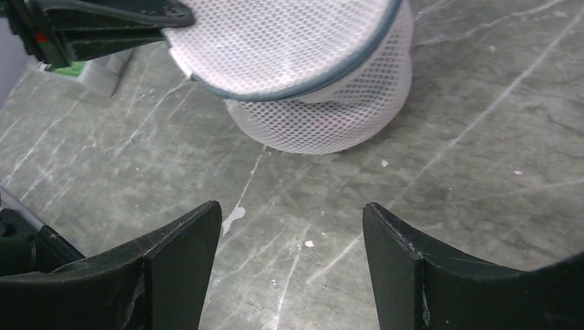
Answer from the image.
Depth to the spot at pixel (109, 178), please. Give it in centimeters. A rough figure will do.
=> about 41 cm
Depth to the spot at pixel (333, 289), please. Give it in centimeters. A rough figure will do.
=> about 27 cm
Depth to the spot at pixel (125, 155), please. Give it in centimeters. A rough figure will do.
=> about 41 cm
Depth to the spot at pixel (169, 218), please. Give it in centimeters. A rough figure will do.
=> about 35 cm
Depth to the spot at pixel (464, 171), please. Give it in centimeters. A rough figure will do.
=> about 25 cm
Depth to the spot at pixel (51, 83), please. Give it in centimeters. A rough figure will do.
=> about 52 cm
